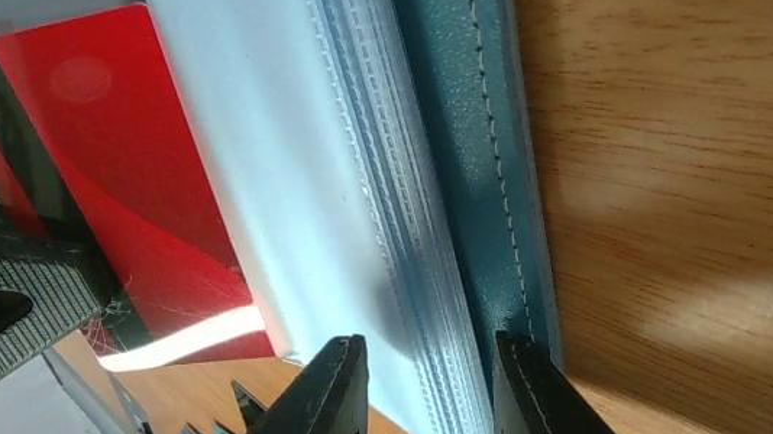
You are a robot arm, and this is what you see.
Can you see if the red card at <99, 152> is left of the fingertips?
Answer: Yes.
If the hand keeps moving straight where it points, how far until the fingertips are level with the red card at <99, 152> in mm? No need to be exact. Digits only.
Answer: 35
